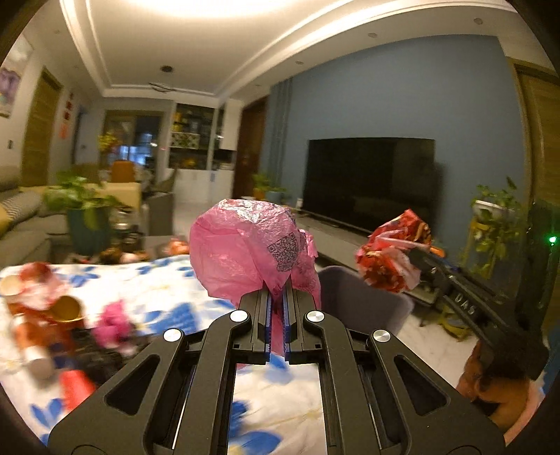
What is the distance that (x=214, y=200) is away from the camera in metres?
4.523

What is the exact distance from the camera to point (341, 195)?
6.401 ft

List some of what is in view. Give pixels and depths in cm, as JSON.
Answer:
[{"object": "pink bag", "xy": [252, 252], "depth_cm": 10.0}, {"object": "counter", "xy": [168, 290], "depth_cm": 36.3}]

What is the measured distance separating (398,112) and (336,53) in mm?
1185

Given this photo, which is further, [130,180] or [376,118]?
[130,180]

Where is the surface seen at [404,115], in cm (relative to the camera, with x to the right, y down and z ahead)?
(109.5, -94.6, 144.6)

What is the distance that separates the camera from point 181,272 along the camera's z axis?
0.442 meters

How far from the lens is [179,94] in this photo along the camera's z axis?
3.833m

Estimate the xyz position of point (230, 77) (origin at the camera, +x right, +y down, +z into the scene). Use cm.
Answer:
(-88.7, -272.1, 321.9)

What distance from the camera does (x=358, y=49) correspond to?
1683mm

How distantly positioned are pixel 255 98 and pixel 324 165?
2.642 metres

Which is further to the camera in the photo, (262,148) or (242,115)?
(242,115)

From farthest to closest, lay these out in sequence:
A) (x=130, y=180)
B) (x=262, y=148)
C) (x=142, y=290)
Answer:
(x=262, y=148)
(x=130, y=180)
(x=142, y=290)

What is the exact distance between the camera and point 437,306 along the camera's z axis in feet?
3.943

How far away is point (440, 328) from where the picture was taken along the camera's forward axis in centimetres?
101.0

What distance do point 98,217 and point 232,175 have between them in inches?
165.26

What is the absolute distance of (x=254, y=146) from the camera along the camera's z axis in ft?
12.279

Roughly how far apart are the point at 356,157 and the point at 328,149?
1.189 ft
